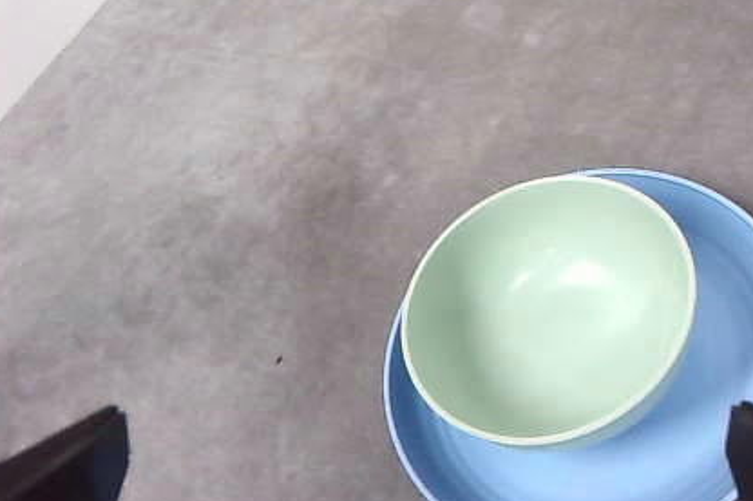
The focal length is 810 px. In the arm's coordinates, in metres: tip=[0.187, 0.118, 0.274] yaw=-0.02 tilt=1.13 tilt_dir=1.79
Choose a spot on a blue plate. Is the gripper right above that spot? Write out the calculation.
Blue plate: pixel (627, 494)
Where the gripper would land: below the picture
Offset right in the picture ≈ -0.024 m
Offset up in the picture ≈ 0.088 m
Picture right, in the arm's axes = (cos(yaw), sin(yaw)) = (cos(-0.02), sin(-0.02)) = (1.000, -0.020)
Picture up, in the arm's axes = (-sin(yaw), cos(yaw)) = (0.020, 1.000)
Move = offset right × picture right + offset up × picture up = -0.024 × (1.000, -0.020) + 0.088 × (0.020, 1.000) = (-0.022, 0.088) m
New position = tip + move = (0.187, 0.118) + (-0.022, 0.088) = (0.165, 0.206) m
Length of the move = √((-0.022)² + 0.088²) = 0.091 m
Lined up (within 0.02 m)? 0.091 ≥ 0.02, so no
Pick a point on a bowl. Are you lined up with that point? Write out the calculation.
Bowl: pixel (547, 313)
Where the gripper would land: below the picture
Offset right in the picture ≈ -0.049 m
Offset up in the picture ≈ 0.186 m
Picture right, in the arm's axes = (cos(yaw), sin(yaw)) = (cos(-0.02), sin(-0.02)) = (1.000, -0.020)
Picture up, in the arm's axes = (-sin(yaw), cos(yaw)) = (0.020, 1.000)
Move = offset right × picture right + offset up × picture up = -0.049 × (1.000, -0.020) + 0.186 × (0.020, 1.000) = (-0.045, 0.187) m
New position = tip + move = (0.187, 0.118) + (-0.045, 0.187) = (0.142, 0.305) m
Length of the move = √((-0.045)² + 0.187²) = 0.192 m
Lined up (within 0.02 m)? 0.192 ≥ 0.02, so no
